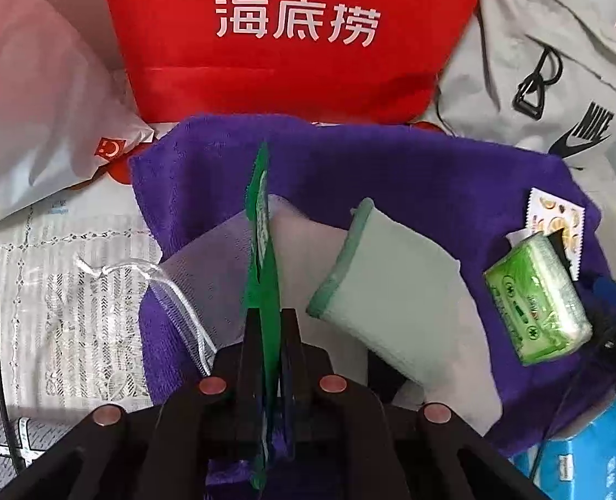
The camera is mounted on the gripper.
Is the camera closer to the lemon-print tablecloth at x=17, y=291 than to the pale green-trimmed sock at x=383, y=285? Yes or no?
no
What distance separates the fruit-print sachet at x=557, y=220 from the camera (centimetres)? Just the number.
22.9
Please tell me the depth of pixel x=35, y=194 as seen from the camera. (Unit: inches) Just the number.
6.1
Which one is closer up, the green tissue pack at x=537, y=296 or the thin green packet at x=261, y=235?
thin green packet
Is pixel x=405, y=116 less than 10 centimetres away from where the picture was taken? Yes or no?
no
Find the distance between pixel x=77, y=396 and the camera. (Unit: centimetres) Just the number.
14.2
